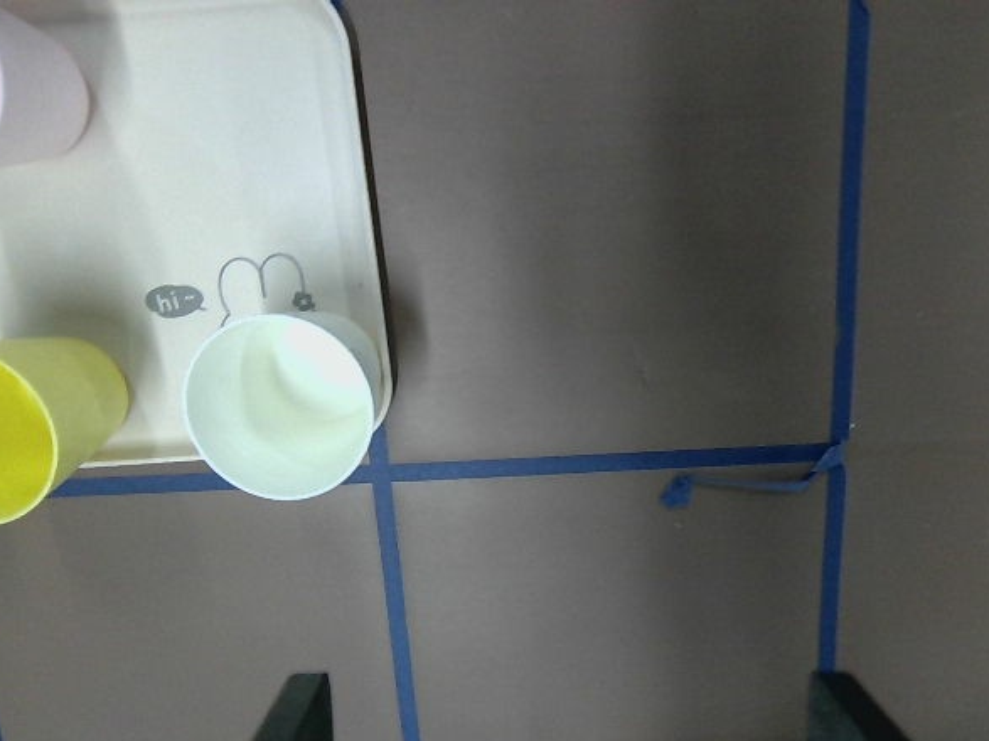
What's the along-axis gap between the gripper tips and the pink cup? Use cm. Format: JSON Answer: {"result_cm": 15.9}
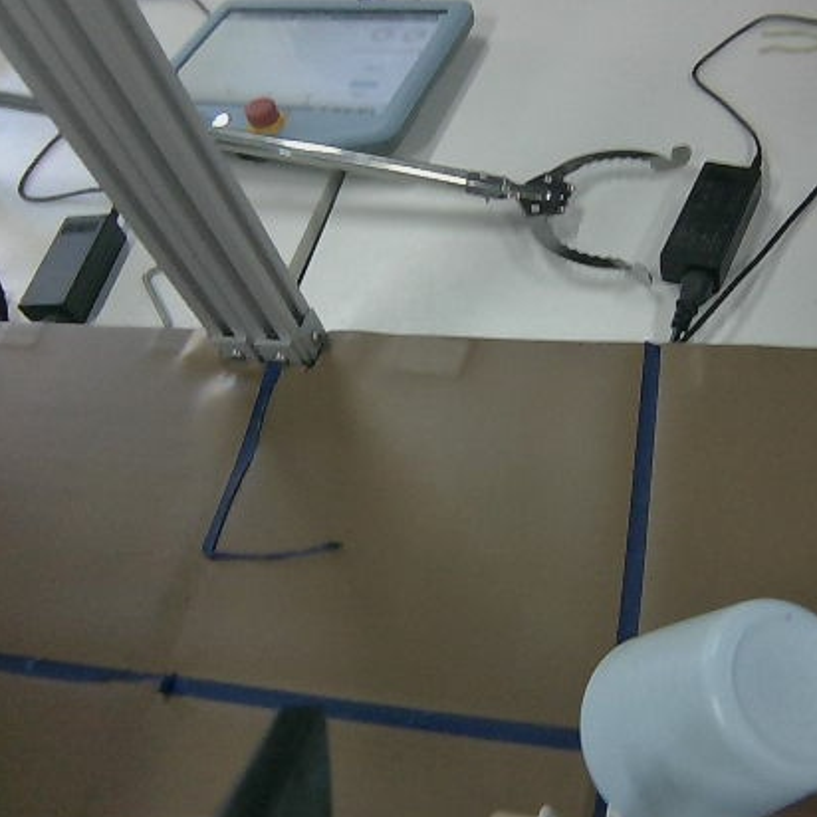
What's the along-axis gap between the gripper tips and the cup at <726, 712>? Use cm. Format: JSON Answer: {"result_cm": 11.0}
